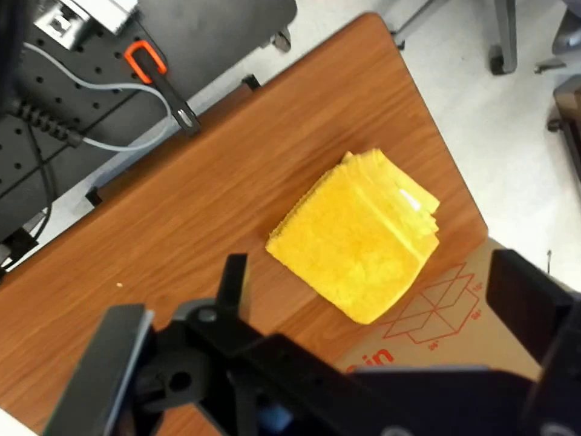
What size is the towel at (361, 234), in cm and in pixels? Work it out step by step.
Actual span ~ 18.3 cm
Edge pixels: (314, 290), (411, 178)
Span in the image = sqrt((411 - 314)**2 + (290 - 178)**2) = 148 px
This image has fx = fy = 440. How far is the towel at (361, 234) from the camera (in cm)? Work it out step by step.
Depth = focal length * actual span / span in the image = 440 * 18.3 / 148 = 54.4 cm
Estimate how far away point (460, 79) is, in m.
1.176
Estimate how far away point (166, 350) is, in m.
0.110
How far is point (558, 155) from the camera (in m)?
1.327
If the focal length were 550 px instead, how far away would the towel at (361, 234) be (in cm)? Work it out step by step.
Depth = focal length * actual span / span in the image = 550 * 18.3 / 148 = 68.0 cm
